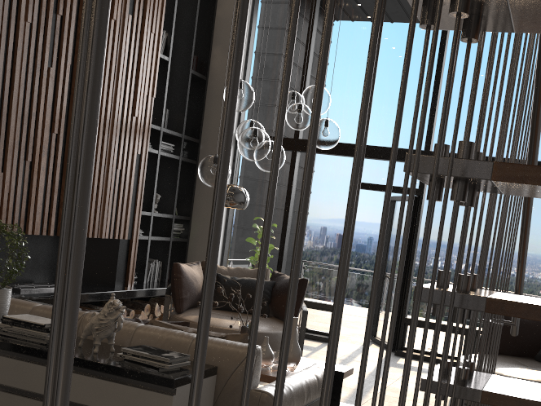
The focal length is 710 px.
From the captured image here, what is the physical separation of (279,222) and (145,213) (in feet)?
5.95

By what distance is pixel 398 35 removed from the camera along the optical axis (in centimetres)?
908

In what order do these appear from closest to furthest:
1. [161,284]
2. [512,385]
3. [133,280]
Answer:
[512,385]
[133,280]
[161,284]

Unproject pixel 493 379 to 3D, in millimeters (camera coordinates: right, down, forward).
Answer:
(541, 425, 1669)

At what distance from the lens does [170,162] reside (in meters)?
9.32

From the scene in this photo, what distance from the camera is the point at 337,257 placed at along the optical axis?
9152 millimetres

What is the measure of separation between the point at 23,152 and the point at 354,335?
17.1 feet

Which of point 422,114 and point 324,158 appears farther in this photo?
point 324,158

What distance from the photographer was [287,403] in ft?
11.2

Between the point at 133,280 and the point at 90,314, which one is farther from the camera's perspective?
the point at 133,280

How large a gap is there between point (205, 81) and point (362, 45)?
6.86 feet

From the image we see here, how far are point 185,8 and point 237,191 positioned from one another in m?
3.65

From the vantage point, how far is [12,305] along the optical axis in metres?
3.89

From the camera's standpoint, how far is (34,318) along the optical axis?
11.5ft

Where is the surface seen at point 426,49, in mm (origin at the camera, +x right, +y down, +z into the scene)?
(217, -212, 1017)

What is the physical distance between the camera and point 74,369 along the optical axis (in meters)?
3.20

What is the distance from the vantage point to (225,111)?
382 millimetres

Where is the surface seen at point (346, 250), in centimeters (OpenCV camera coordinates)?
(6, 4, 60)

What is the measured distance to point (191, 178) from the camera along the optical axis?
970 cm

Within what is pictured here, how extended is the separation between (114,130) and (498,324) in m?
5.93

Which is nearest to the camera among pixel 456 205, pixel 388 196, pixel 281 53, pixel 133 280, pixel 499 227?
pixel 388 196

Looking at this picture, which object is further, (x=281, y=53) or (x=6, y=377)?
(x=281, y=53)

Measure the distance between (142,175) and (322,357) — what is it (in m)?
2.88
